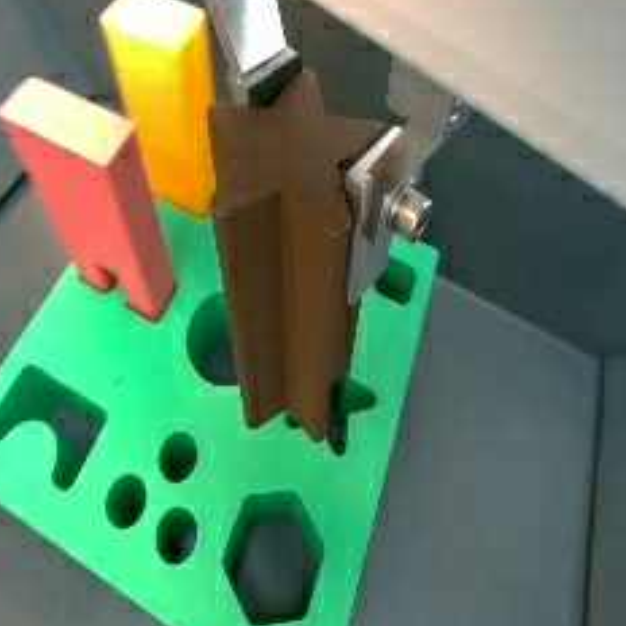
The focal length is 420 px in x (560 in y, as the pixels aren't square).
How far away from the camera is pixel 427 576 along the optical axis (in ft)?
0.879

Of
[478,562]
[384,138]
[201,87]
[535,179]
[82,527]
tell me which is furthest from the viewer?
[535,179]

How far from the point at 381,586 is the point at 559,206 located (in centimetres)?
22.5

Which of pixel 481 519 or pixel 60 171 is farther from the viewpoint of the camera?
pixel 481 519

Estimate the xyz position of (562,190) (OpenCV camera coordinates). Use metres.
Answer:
(0.168, -0.062, 0.289)

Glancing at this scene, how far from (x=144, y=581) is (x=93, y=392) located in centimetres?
8.8

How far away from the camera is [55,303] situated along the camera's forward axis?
0.266m

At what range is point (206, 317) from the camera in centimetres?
28.6

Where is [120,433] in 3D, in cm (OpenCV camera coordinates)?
(-11.1, 5.2, 23.7)

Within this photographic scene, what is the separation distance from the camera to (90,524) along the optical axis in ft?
0.710

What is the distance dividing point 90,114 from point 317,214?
0.143m

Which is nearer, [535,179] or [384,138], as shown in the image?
[384,138]

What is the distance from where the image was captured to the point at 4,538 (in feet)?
0.835

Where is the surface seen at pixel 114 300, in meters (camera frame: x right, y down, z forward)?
(-0.130, -0.006, 0.270)

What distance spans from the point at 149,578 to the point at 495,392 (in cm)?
25.3

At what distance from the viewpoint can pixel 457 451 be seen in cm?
30.1

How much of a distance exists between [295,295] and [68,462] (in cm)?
18.9

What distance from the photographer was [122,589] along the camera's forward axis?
20.7 cm

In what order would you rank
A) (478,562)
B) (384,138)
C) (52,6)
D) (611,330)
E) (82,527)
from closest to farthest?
(384,138), (82,527), (478,562), (611,330), (52,6)

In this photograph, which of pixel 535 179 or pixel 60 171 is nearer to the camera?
pixel 60 171

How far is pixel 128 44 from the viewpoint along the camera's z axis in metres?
0.227

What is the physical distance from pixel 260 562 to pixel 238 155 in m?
0.203

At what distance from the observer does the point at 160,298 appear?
0.261 metres
